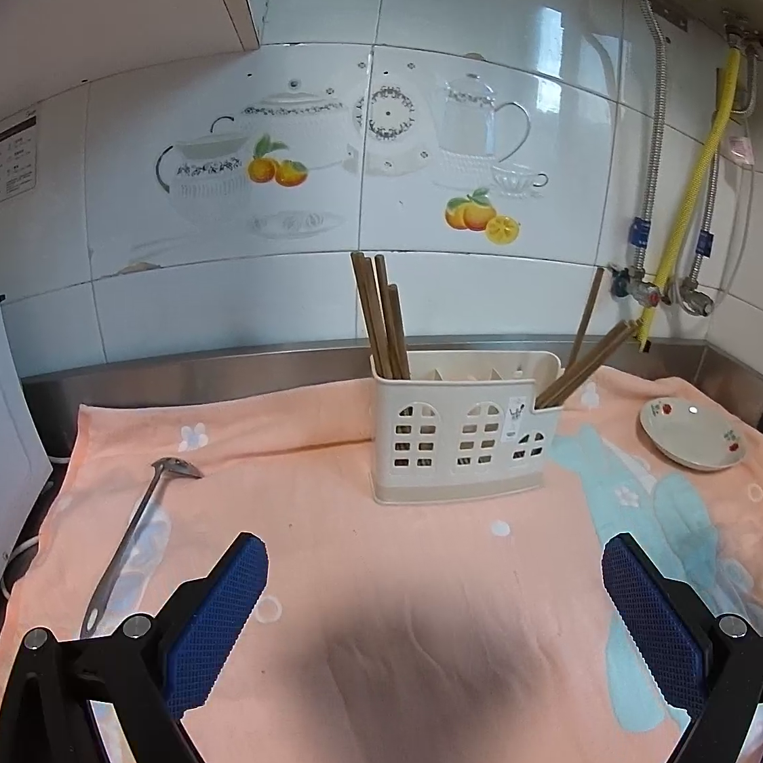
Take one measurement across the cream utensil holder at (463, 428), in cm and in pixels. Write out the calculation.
Actual span ≈ 15.4 cm
Opposite edges: (466, 351), (466, 498)
Span in pixels = 498 - 351 = 147 px
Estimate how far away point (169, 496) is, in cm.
37.4
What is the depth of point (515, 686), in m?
0.262
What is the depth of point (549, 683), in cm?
26.4
